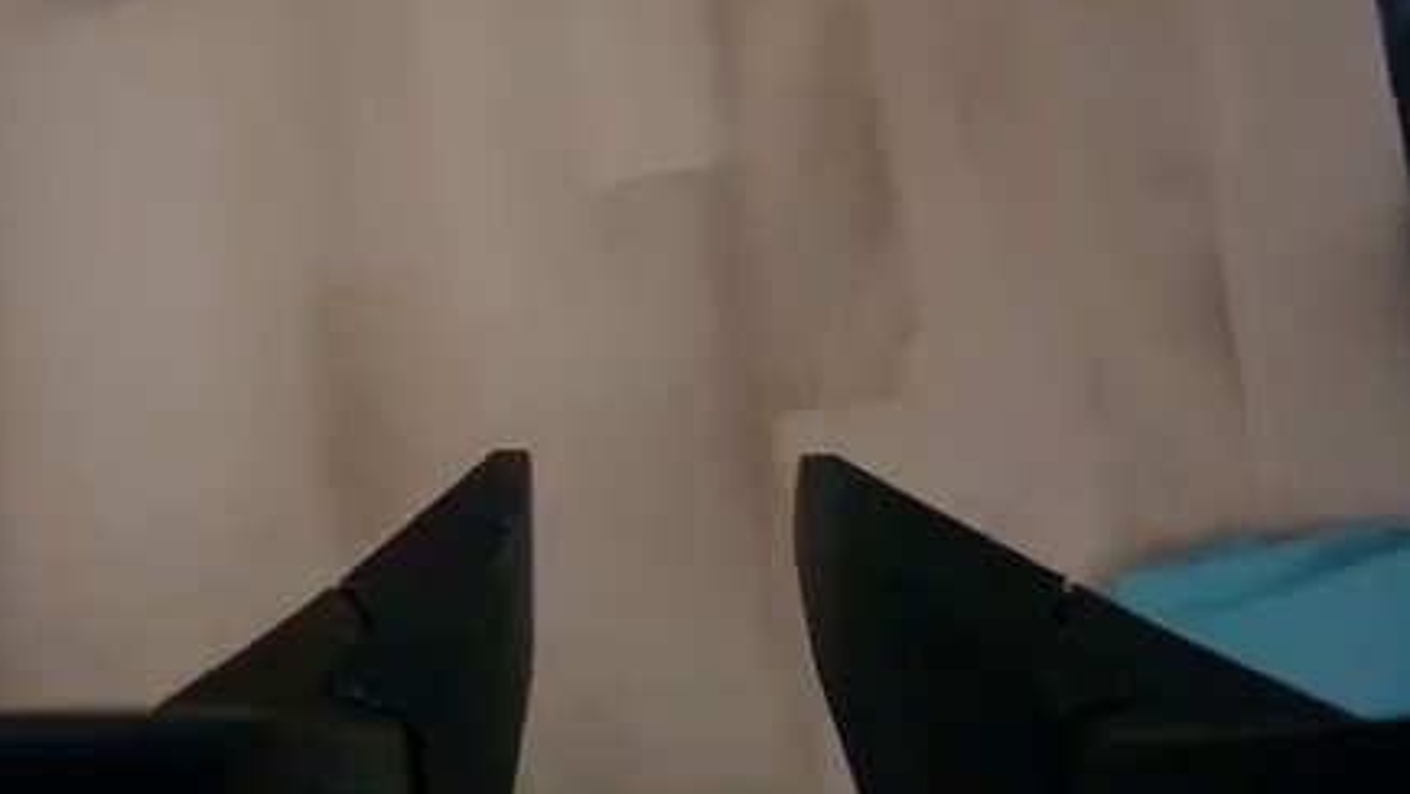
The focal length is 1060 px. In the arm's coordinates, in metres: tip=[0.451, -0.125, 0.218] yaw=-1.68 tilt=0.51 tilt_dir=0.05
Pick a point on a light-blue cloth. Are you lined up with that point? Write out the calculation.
Light-blue cloth: pixel (1339, 610)
Spot straight below the gripper: (670, 500)
Gap right in the image ~ 0.189 m
Gap up in the image ~ -0.032 m
Image right, in the arm's axes = (cos(yaw), sin(yaw)) = (cos(-1.68), sin(-1.68)) = (-0.109, -0.994)
Image up, in the arm's axes = (-sin(yaw), cos(yaw)) = (0.994, -0.109)
Move = gap right * image right + gap up * image up = 0.189 * (-0.109, -0.994) + (-0.032) * (0.994, -0.109) = (-0.052, -0.184) m
New position = tip + move = (0.451, -0.125) + (-0.052, -0.184) = (0.399, -0.309) m
Distance to move = sqrt((-0.052)**2 + (-0.184)**2) = 0.191 m
Lined up (within 0.02 m)? 0.191 >= 0.02, so no
